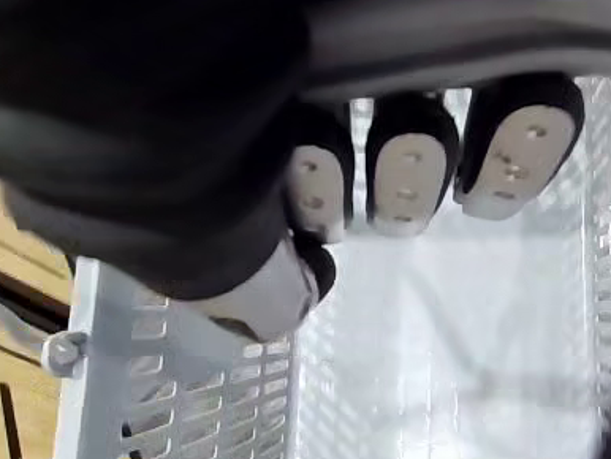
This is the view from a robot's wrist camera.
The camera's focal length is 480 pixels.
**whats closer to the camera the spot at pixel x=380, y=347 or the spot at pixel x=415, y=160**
spot at pixel x=415, y=160

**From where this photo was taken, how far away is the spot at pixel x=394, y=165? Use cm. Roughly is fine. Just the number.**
9

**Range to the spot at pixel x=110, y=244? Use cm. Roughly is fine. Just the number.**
7

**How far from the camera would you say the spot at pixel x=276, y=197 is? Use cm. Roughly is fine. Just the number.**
8

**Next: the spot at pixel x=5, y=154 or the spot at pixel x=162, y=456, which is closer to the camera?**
spot at pixel x=5, y=154

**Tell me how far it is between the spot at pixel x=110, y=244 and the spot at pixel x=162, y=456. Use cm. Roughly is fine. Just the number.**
20

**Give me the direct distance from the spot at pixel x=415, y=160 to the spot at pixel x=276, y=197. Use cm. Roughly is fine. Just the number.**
3

